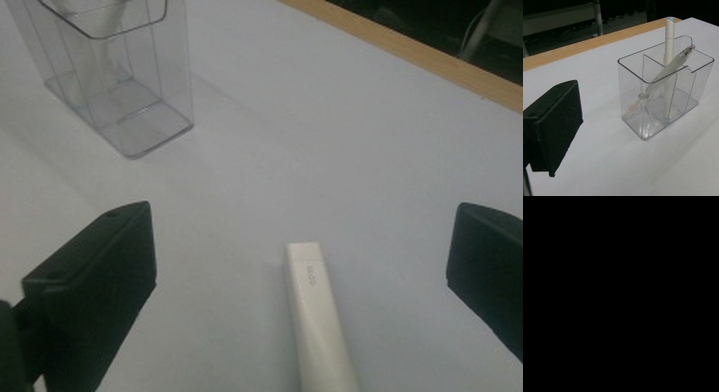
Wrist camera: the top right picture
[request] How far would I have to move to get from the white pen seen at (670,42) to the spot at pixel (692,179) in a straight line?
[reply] Around 17.8 cm.
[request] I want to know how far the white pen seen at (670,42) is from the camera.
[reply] About 23.6 cm.
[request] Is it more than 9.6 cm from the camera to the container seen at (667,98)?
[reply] Yes.
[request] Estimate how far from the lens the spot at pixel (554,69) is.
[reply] 39.6 cm or so.
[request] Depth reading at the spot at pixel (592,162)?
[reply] Somewhere near 22.9 cm.
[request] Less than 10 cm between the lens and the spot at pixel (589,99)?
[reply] No.
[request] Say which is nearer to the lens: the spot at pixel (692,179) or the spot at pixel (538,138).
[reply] It looks like the spot at pixel (538,138) is nearer.
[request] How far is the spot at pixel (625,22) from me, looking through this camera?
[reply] Looks like 239.7 cm.
